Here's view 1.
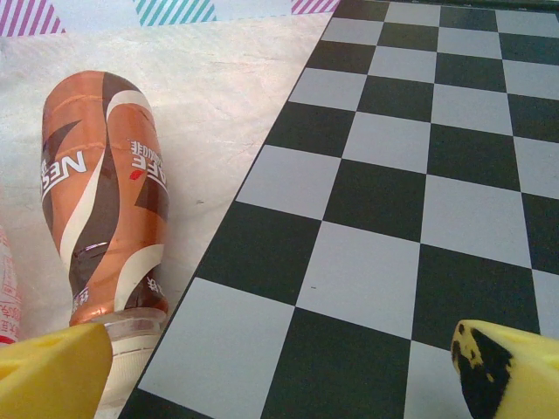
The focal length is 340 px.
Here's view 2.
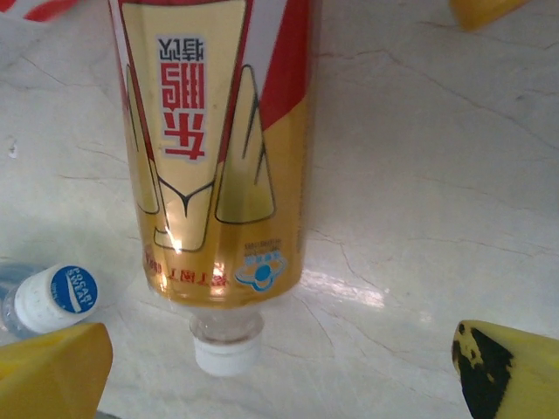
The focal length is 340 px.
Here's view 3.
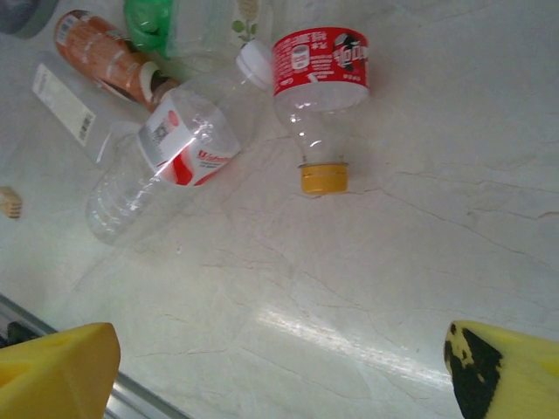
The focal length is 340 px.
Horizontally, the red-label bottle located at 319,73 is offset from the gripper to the right.
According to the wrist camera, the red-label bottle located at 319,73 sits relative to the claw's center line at 5.6 centimetres up.
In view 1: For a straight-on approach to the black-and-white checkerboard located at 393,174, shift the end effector 5.3 centimetres to the right and 1.7 centimetres up.
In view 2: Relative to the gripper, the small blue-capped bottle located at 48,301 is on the left.
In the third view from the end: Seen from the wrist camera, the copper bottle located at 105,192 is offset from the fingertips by 7.5 centimetres to the left.
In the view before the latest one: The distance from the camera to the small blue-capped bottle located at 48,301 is 15.4 centimetres.
